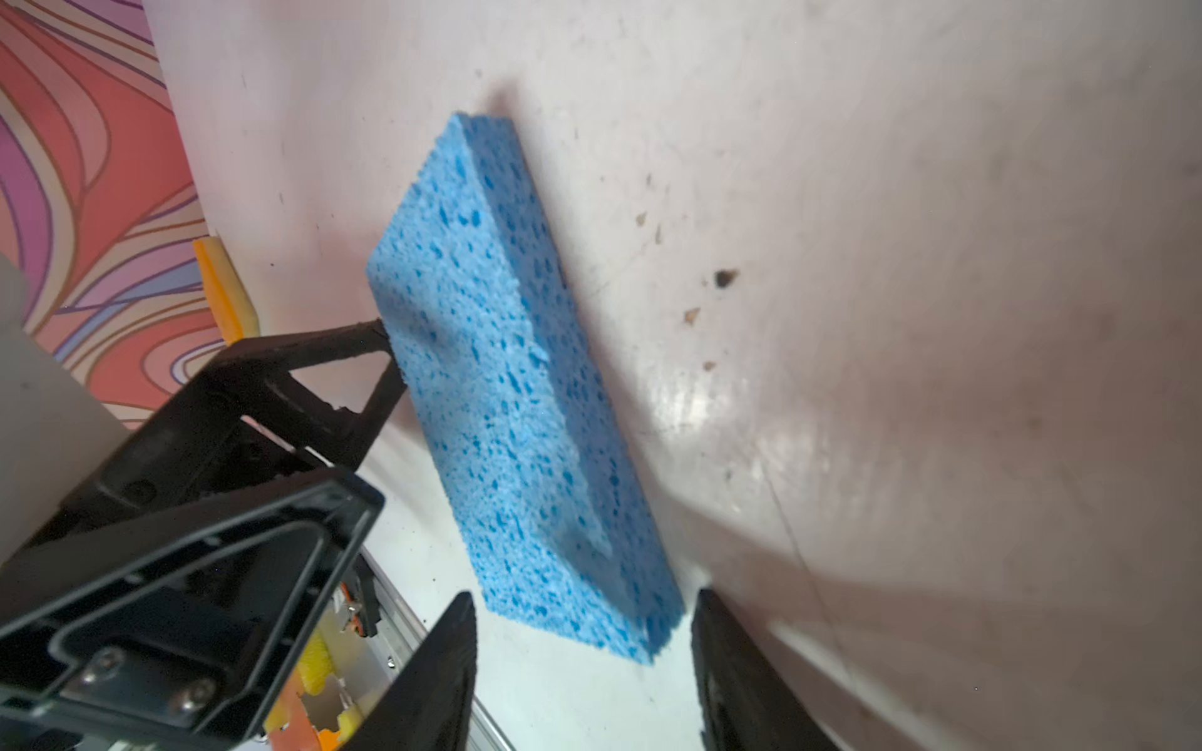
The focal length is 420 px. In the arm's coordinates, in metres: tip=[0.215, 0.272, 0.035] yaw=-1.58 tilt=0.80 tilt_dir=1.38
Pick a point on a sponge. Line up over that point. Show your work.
Sponge: at (465, 277)
Where the gripper would land: (593, 594)
Gap right in the image ~ -0.040 m
Gap up in the image ~ 0.066 m
Image right, in the arm's axes = (cos(yaw), sin(yaw)) = (cos(-1.58), sin(-1.58)) = (-0.009, -1.000)
Image up, in the arm's axes = (-sin(yaw), cos(yaw)) = (1.000, -0.009)
Move = gap right * image right + gap up * image up = -0.040 * (-0.009, -1.000) + 0.066 * (1.000, -0.009) = (0.066, 0.039) m
Goal = tip + move = (0.215, 0.272) + (0.066, 0.039) = (0.281, 0.311) m
Length of the move = sqrt(0.066**2 + 0.039**2) = 0.077 m
Lined up before the move (within 0.02 m)? 0.077 >= 0.02, so no
